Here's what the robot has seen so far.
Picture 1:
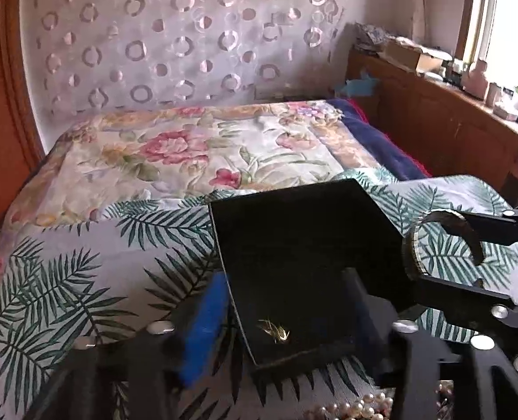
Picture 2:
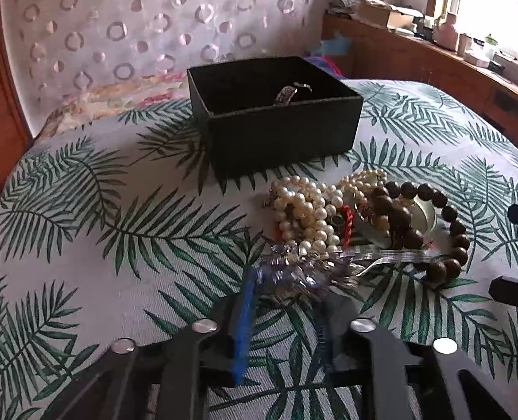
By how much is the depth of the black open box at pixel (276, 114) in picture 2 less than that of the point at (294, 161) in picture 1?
2.3 feet.
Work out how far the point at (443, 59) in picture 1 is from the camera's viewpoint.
Around 4.1 feet.
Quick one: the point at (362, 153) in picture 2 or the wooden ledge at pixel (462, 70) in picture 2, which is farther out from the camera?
The wooden ledge at pixel (462, 70) in picture 2.
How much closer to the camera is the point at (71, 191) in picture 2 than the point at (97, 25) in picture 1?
3.4 feet.
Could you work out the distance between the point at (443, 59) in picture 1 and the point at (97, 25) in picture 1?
Around 7.4 feet.
